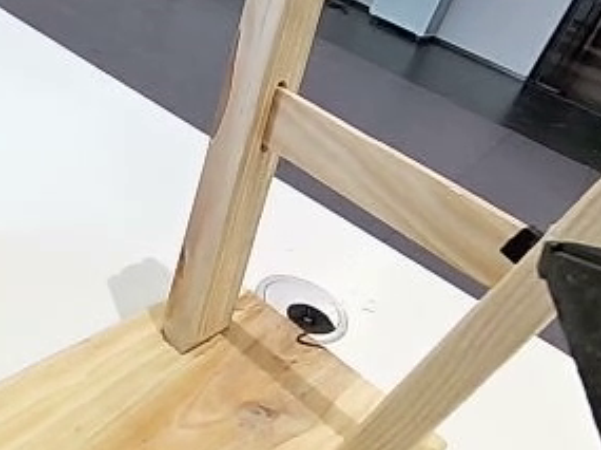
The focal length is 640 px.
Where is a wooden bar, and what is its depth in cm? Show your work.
Position in the image: (456, 225)
Opposite edges: (272, 115), (502, 253)
Size in pixels = sqrt((502 - 272)^2 + (253 - 115)^2) = 268 px
Real size: about 10.4 cm
Depth = focal length * real size / size in pixels = 640 * 10.4 / 268 = 24.8 cm
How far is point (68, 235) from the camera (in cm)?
36.8
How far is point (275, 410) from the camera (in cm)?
27.6
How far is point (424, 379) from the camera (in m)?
0.23
